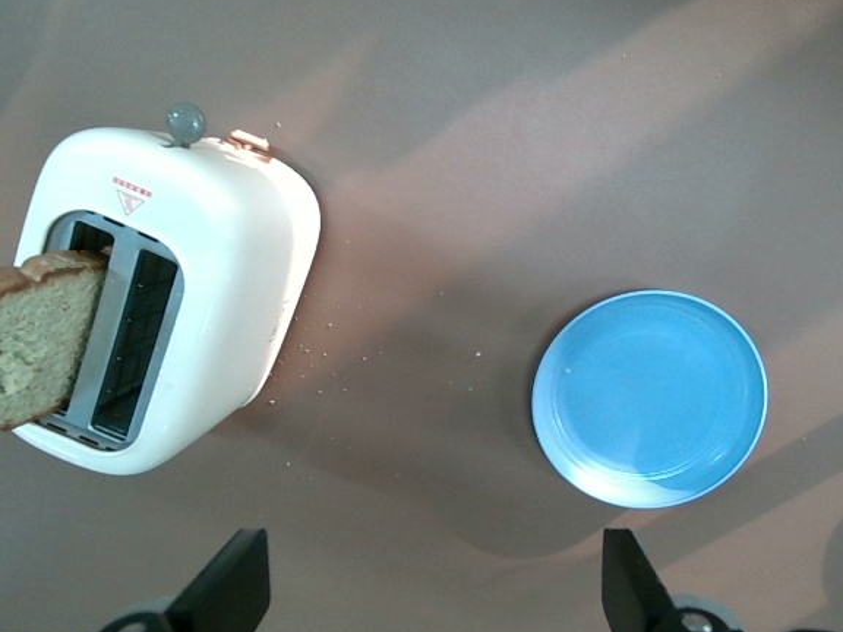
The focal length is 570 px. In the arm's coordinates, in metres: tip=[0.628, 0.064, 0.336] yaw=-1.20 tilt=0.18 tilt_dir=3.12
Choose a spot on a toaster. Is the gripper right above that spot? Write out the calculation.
Toaster: pixel (207, 224)
Going straight down, the gripper lands at: (488, 296)
Error right in the picture ≈ -0.156 m
Error up in the picture ≈ 0.079 m
Picture right, in the arm's axes = (cos(yaw), sin(yaw)) = (cos(-1.20), sin(-1.20)) = (0.362, -0.932)
Picture up, in the arm's axes = (-sin(yaw), cos(yaw)) = (0.932, 0.362)
Move = error right × picture right + error up × picture up = -0.156 × (0.362, -0.932) + 0.079 × (0.932, 0.362) = (0.017, 0.174) m
New position = tip + move = (0.628, 0.064) + (0.017, 0.174) = (0.645, 0.238) m
Distance to move = √(0.017² + 0.174²) = 0.175 m
Lined up (within 0.02 m)? 0.175 ≥ 0.02, so no
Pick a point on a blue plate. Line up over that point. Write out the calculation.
Blue plate: pixel (652, 385)
Going straight down, the gripper lands at: (488, 296)
Error right in the picture ≈ 0.145 m
Error up in the picture ≈ -0.081 m
Picture right, in the arm's axes = (cos(yaw), sin(yaw)) = (cos(-1.20), sin(-1.20)) = (0.362, -0.932)
Picture up, in the arm's axes = (-sin(yaw), cos(yaw)) = (0.932, 0.362)
Move = error right × picture right + error up × picture up = 0.145 × (0.362, -0.932) + (-0.081) × (0.932, 0.362) = (-0.023, -0.164) m
New position = tip + move = (0.628, 0.064) + (-0.023, -0.164) = (0.605, -0.100) m
Distance to move = √((-0.023)² + (-0.164)²) = 0.166 m
Already lined up (within 0.02 m)? 0.166 ≥ 0.02, so no
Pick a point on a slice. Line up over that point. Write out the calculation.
Slice: pixel (50, 297)
Going straight down, the gripper lands at: (488, 296)
Error right in the picture ≈ -0.240 m
Error up in the picture ≈ 0.042 m
Picture right, in the arm's axes = (cos(yaw), sin(yaw)) = (cos(-1.20), sin(-1.20)) = (0.362, -0.932)
Picture up, in the arm's axes = (-sin(yaw), cos(yaw)) = (0.932, 0.362)
Move = error right × picture right + error up × picture up = -0.240 × (0.362, -0.932) + 0.042 × (0.932, 0.362) = (-0.048, 0.239) m
New position = tip + move = (0.628, 0.064) + (-0.048, 0.239) = (0.580, 0.303) m
Distance to move = √((-0.048)² + 0.239²) = 0.244 m
Already lined up (within 0.02 m)? 0.244 ≥ 0.02, so no
